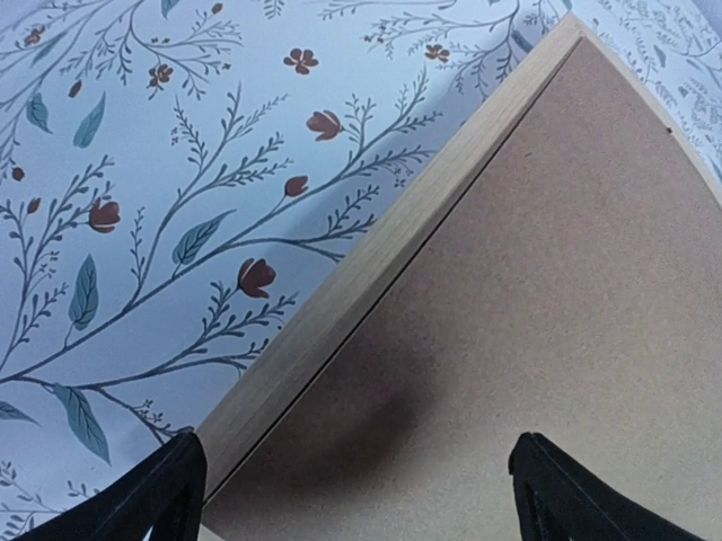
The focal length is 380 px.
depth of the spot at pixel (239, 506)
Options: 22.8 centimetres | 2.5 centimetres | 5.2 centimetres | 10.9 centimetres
10.9 centimetres
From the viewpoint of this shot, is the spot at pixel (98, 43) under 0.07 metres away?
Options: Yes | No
No
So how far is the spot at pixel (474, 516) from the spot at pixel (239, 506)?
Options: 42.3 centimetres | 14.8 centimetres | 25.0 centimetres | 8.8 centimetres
8.8 centimetres
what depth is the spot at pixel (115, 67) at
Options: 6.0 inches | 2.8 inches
6.0 inches
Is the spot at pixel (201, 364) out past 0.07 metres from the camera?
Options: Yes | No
Yes
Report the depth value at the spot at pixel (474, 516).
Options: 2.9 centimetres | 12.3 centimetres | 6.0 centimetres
12.3 centimetres
